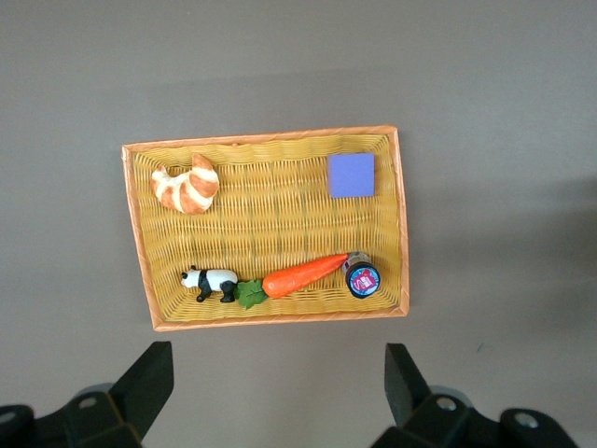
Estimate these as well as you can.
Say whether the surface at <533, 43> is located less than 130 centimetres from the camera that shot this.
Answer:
yes
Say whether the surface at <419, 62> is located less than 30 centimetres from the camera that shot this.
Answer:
no
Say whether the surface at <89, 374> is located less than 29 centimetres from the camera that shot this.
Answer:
no
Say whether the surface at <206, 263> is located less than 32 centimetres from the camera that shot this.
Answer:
no
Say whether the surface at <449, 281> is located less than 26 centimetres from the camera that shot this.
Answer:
no
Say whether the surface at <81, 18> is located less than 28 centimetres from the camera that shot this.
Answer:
no
